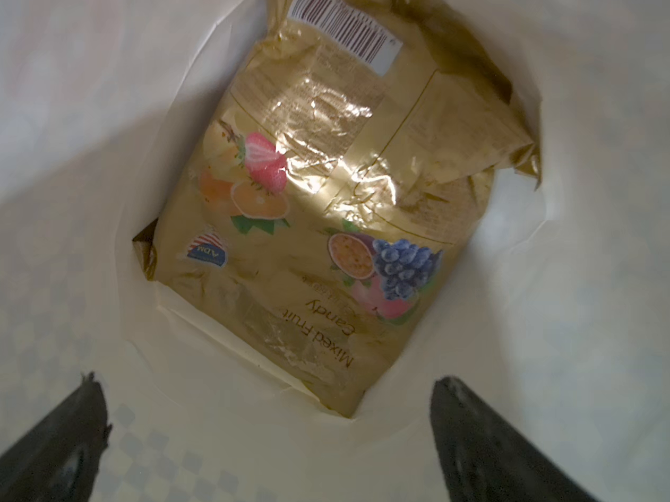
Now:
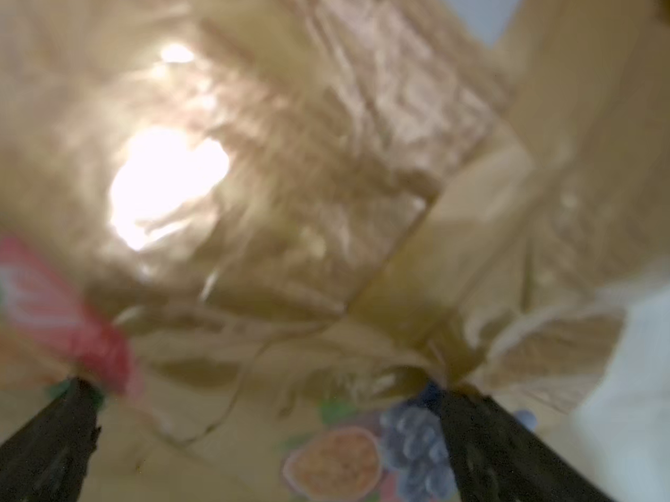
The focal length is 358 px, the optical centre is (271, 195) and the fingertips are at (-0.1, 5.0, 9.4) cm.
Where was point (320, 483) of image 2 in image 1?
[344, 261]
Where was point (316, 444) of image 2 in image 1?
[341, 239]
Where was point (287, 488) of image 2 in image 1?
[329, 259]
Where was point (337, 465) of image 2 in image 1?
[353, 258]
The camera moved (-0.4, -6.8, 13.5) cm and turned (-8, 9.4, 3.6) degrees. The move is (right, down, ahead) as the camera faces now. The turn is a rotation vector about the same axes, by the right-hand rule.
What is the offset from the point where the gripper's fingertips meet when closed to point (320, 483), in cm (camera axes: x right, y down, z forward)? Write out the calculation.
Same point in image 1: (344, 261)
Lens distortion: small
Corrected for the turn = (344, 261) rotated by (8, -9.4, -3.6) degrees = (286, 207)
Shift in y = 207 − 483 = -276 px
Pixels from centre = 207 − 195 = 12 px
Depth = (focal length × move down − pixels from centre × move ahead) ÷ shift = (358 × (-6.8) − 12 × 13.5) ÷ (-276) = (-2434.4 − 162) ÷ (-276) = -2596.4 ÷ (-276) = 9.4 cm
Right of the camera ≈ 1.3 cm
Down from the camera ≈ 7.1 cm
From the fingertips = (right, down, depth) − fingertips = (1.3, 7.1, 9.4) − (-0.1, 5.0, 9.4) = (1.4, 2.1, 0.0) cm
Would the fingertips close on that exact spot? maybe
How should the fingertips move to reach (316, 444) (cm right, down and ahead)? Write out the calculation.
Same point in image 1: (341, 239)
Lens distortion: small
Corrected for the turn = (341, 239) rotated by (8, -9.4, -3.6) degrees = (282, 186)
Shift in y = 186 − 444 = -258 px
Pixels from centre = 186 − 195 = -9 px
Depth = (focal length × move down − pixels from centre × move ahead) ÷ shift = (358 × (-6.8) − (-9) × 13.5) ÷ (-258) = (-2434.4 − (-121.5)) ÷ (-258) = -2312.9 ÷ (-258) = 9.0 cm
Right of the camera ≈ 1.1 cm
Down from the camera ≈ 5.8 cm
From the fingertips = (right, down, depth) − fingertips = (1.1, 5.8, 9.0) − (-0.1, 5.0, 9.4) = (1.2, 0.8, -0.4) cm
Would the fingertips close on that exact spot? yes
